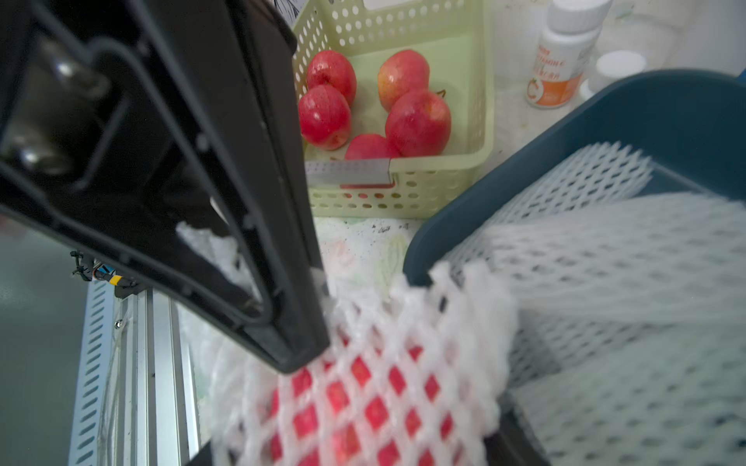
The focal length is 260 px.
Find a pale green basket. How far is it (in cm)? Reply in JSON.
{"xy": [439, 28], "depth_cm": 34.6}
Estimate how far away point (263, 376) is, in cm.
7.0
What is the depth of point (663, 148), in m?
0.20
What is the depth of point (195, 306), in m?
0.07
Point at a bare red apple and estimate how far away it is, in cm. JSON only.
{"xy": [405, 70], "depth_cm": 26.7}
